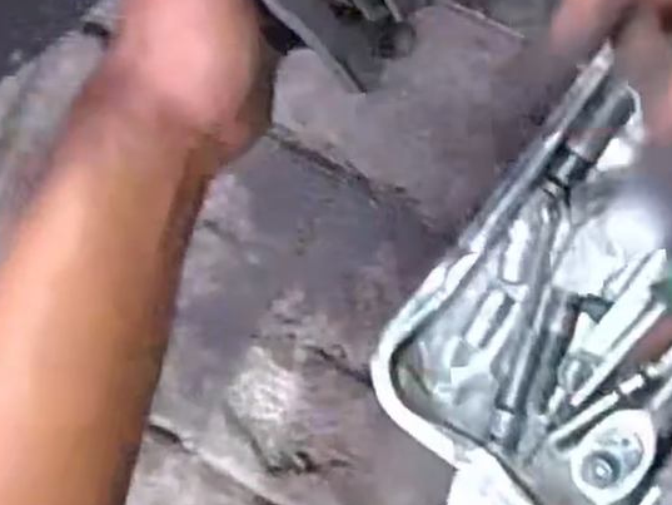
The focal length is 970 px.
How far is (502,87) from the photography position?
63.5 cm

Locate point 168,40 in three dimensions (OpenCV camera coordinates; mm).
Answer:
(-49, -64, 296)

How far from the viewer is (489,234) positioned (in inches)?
23.72

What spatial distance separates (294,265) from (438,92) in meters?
0.150

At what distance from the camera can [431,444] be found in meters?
0.611

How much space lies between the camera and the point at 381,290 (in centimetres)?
64.9

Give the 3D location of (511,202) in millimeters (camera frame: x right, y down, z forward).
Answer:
(112, -32, 597)

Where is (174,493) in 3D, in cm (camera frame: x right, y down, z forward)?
(-10.4, 16.0, 67.3)

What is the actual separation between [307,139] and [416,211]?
0.088 metres

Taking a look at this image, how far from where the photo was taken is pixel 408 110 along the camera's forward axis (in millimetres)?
642

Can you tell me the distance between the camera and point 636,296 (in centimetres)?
59.7

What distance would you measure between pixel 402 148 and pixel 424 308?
0.383 ft

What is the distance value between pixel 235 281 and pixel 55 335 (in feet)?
1.183

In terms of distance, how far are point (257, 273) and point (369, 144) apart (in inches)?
4.52

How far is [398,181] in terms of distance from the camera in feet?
2.124

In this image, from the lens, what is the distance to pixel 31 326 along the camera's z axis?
0.975ft

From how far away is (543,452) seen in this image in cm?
61.8
